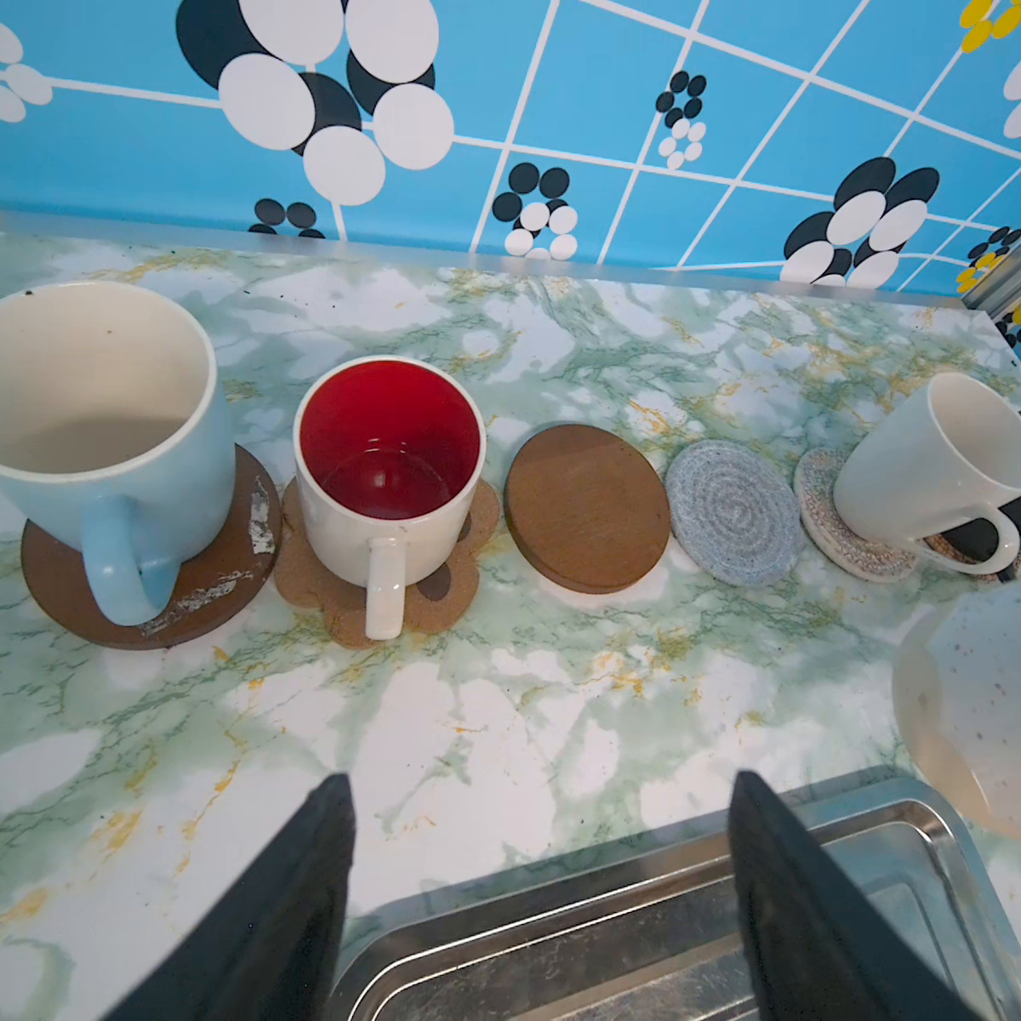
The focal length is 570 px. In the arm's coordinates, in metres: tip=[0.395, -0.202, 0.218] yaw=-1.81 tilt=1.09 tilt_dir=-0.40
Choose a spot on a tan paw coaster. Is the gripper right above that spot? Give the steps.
Tan paw coaster: at (306, 584)
Going straight down, the gripper lands at: (398, 858)
Error right in the image ≈ -0.063 m
Error up in the image ≈ 0.116 m
Image right, in the arm's axes = (cos(yaw), sin(yaw)) = (cos(-1.81), sin(-1.81)) = (-0.237, -0.972)
Image up, in the arm's axes = (-sin(yaw), cos(yaw)) = (0.972, -0.237)
Move = error right × image right + error up × image up = -0.063 × (-0.237, -0.972) + 0.116 × (0.972, -0.237) = (0.128, 0.034) m
Target = tip + move = (0.395, -0.202) + (0.128, 0.034) = (0.523, -0.168) m
Distance to move = √(0.128² + 0.034²) = 0.132 m
Lined up (within 0.02 m)? 0.132 ≥ 0.02, so no
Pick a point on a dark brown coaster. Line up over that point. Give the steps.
Dark brown coaster: at (217, 592)
Going straight down, the gripper lands at: (398, 858)
Error right in the image ≈ -0.104 m
Error up in the image ≈ 0.105 m
Image right, in the arm's axes = (cos(yaw), sin(yaw)) = (cos(-1.81), sin(-1.81)) = (-0.237, -0.972)
Image up, in the arm's axes = (-sin(yaw), cos(yaw)) = (0.972, -0.237)
Move = error right × image right + error up × image up = -0.104 × (-0.237, -0.972) + 0.105 × (0.972, -0.237) = (0.127, 0.076) m
Target = tip + move = (0.395, -0.202) + (0.127, 0.076) = (0.522, -0.126) m
Distance to move = √(0.127² + 0.076²) = 0.148 m
Lined up before moving (within 0.02 m)? 0.148 ≥ 0.02, so no
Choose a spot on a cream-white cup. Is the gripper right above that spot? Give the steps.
Cream-white cup: at (926, 477)
Going straight down, the gripper lands at: (398, 858)
Error right in the image ≈ 0.283 m
Error up in the image ≈ 0.183 m
Image right, in the arm's axes = (cos(yaw), sin(yaw)) = (cos(-1.81), sin(-1.81)) = (-0.237, -0.972)
Image up, in the arm's axes = (-sin(yaw), cos(yaw)) = (0.972, -0.237)
Move = error right × image right + error up × image up = 0.283 × (-0.237, -0.972) + 0.183 × (0.972, -0.237) = (0.111, -0.318) m
Target = tip + move = (0.395, -0.202) + (0.111, -0.318) = (0.506, -0.520) m
Distance to move = √(0.111² + (-0.318)²) = 0.337 m
Lined up (within 0.02 m)? 0.337 ≥ 0.02, so no
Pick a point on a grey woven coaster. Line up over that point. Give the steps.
Grey woven coaster: at (734, 513)
Going straight down, the gripper lands at: (398, 858)
Error right in the image ≈ 0.205 m
Error up in the image ≈ 0.193 m
Image right, in the arm's axes = (cos(yaw), sin(yaw)) = (cos(-1.81), sin(-1.81)) = (-0.237, -0.972)
Image up, in the arm's axes = (-sin(yaw), cos(yaw)) = (0.972, -0.237)
Move = error right × image right + error up × image up = 0.205 × (-0.237, -0.972) + 0.193 × (0.972, -0.237) = (0.139, -0.245) m
Target = tip + move = (0.395, -0.202) + (0.139, -0.245) = (0.534, -0.447) m
Distance to move = √(0.139² + (-0.245)²) = 0.282 m
Lined up before moving (within 0.02 m)? 0.282 ≥ 0.02, so no
